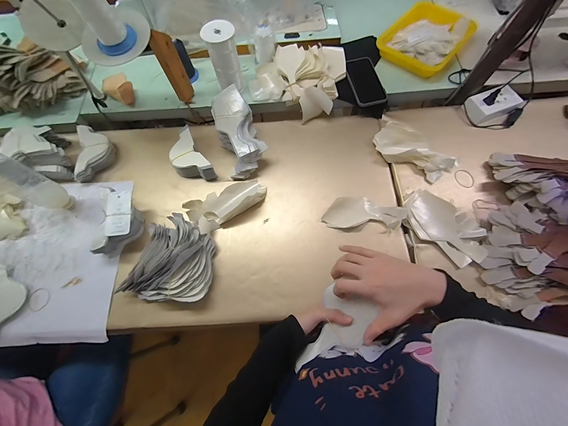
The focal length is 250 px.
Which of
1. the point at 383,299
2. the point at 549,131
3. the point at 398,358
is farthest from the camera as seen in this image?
the point at 549,131

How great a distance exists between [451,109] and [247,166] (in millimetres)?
582

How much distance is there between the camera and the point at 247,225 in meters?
0.593

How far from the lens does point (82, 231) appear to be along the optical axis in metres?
0.597

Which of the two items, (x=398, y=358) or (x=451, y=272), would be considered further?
(x=451, y=272)

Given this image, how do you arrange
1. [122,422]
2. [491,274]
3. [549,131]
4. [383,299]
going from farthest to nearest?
[122,422], [549,131], [491,274], [383,299]

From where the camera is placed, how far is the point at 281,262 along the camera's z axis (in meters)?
0.565

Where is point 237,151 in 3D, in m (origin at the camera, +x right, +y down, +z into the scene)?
(-0.110, -0.145, 0.580)

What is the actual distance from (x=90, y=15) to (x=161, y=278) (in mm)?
467

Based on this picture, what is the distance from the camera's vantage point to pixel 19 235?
1.928ft

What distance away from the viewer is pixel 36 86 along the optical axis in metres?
0.639

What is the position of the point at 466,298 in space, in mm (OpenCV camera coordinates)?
(270, 127, 367)

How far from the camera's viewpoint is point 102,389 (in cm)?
61.4

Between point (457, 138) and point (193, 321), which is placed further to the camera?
point (457, 138)

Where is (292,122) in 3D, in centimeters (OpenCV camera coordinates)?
(2.3, -25.4, 69.3)

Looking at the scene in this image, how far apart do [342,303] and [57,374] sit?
75.4 cm

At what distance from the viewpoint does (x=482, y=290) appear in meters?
0.518

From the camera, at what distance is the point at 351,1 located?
0.873m

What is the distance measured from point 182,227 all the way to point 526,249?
0.715m

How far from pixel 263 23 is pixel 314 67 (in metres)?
0.170

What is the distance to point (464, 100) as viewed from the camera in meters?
0.676

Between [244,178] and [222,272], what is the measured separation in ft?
0.778

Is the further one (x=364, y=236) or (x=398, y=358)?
(x=364, y=236)
